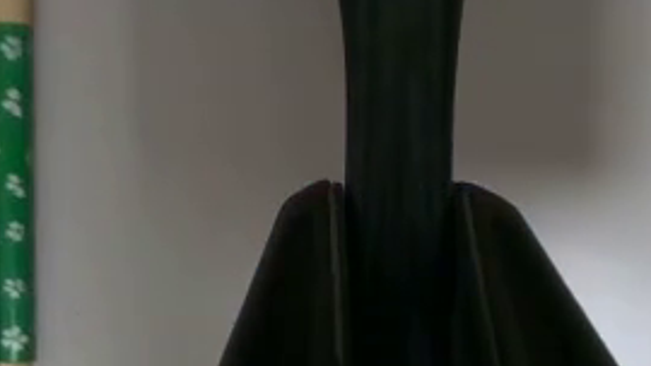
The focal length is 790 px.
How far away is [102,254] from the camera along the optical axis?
185 mm

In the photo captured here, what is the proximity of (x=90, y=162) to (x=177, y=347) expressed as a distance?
49 millimetres

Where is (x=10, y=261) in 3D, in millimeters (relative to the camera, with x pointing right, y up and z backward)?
(-71, -18, -178)

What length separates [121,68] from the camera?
173mm

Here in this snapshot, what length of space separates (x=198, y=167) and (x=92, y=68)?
31 millimetres

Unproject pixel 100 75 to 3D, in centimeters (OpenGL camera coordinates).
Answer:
(-4.9, 2.3, -17.4)

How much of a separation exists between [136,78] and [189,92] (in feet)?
0.039

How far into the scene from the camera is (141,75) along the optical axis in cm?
17.3

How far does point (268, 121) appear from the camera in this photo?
0.573 feet

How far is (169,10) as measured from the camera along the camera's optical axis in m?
0.169

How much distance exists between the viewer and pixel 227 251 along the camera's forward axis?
0.602ft

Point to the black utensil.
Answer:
(396, 83)

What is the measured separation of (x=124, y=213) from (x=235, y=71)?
1.69 inches

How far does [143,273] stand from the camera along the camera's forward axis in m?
0.186

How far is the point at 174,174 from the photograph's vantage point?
180 millimetres
